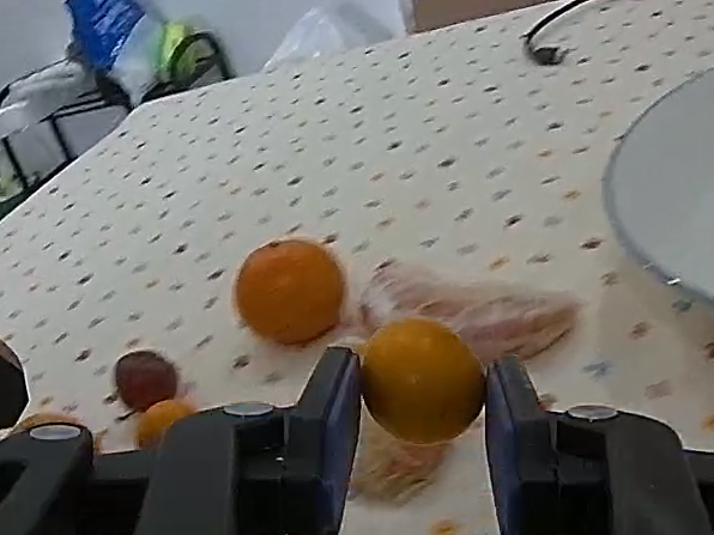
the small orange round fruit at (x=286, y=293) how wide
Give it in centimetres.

4.2 cm

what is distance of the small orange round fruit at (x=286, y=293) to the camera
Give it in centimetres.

32.9 cm

